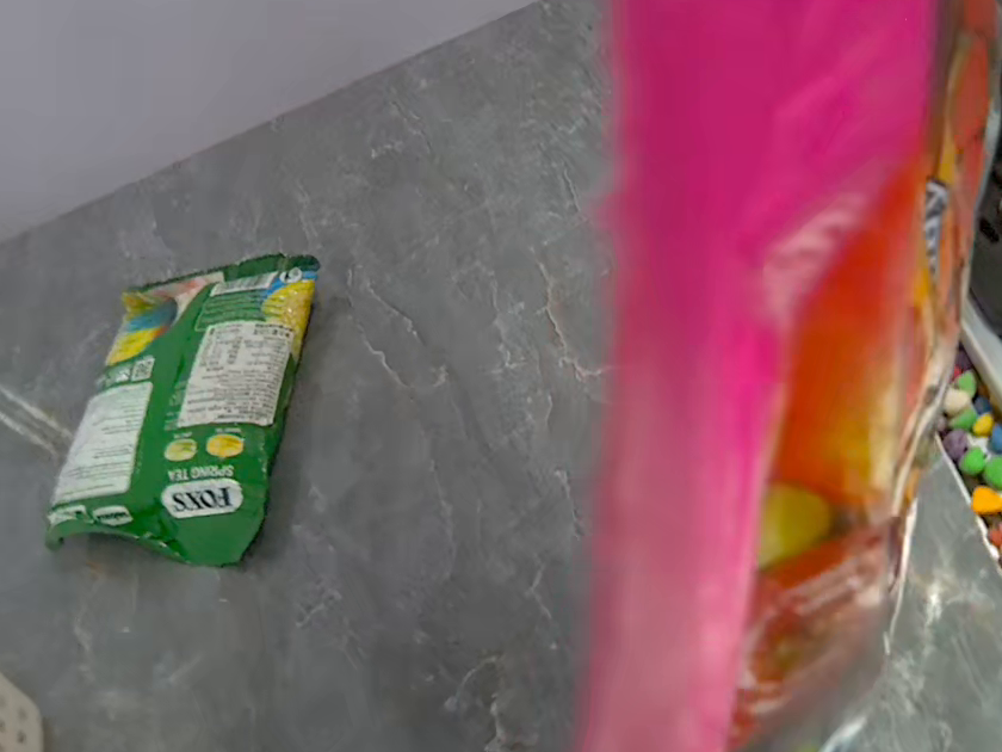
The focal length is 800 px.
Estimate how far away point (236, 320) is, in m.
0.428
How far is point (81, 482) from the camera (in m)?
0.402
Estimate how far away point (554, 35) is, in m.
0.525
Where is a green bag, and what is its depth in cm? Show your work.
Pixel: (177, 437)
Opposite edges: (149, 544), (212, 270)
Apparent size = √((212 − 149)² + (544 − 270)²) = 281 px
Real size ≈ 15.3 cm
Distance = focal length × real size / apparent size = 800 × 15.3 / 281 = 43.6 cm
